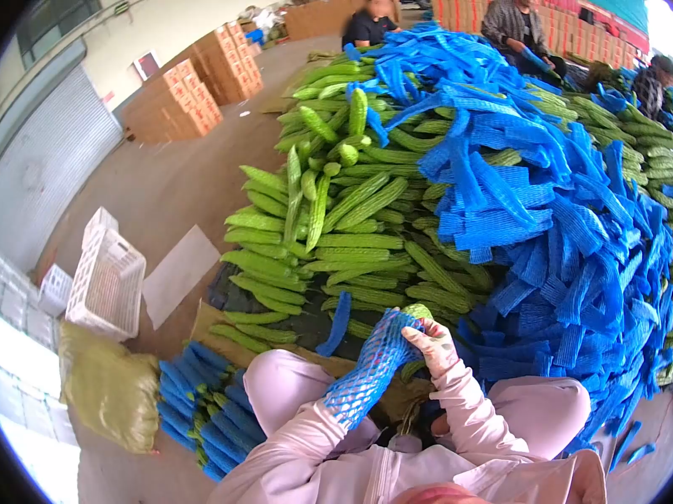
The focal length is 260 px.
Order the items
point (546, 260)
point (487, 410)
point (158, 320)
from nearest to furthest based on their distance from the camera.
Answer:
point (487, 410) → point (546, 260) → point (158, 320)

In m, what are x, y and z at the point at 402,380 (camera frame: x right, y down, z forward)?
(0.190, 0.382, 0.677)

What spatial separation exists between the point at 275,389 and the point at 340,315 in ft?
1.474

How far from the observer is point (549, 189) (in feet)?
1.520

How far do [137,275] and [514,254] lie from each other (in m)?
1.856

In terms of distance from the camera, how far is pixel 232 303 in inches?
39.38

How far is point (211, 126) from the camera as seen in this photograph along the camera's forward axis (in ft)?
6.899

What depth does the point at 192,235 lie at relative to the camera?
1.293m

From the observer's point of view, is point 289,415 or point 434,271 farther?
point 434,271

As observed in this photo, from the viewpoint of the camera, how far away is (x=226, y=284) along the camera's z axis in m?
1.056

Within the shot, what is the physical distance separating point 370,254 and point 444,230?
0.250 meters

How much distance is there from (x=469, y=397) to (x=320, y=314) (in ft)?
2.113

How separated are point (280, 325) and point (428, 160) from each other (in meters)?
0.754

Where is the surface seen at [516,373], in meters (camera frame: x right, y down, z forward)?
(0.423, 0.296, 0.455)

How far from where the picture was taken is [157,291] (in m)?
1.158

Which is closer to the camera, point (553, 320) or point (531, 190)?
point (553, 320)

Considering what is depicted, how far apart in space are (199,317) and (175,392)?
0.354m

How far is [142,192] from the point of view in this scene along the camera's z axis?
166.3 centimetres

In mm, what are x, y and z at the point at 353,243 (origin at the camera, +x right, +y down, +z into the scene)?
(51, -26, 786)

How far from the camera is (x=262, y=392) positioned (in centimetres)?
39.1

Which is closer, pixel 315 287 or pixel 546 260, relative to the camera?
pixel 546 260

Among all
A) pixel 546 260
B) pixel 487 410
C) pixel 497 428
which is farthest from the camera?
pixel 546 260

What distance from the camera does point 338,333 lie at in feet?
2.598
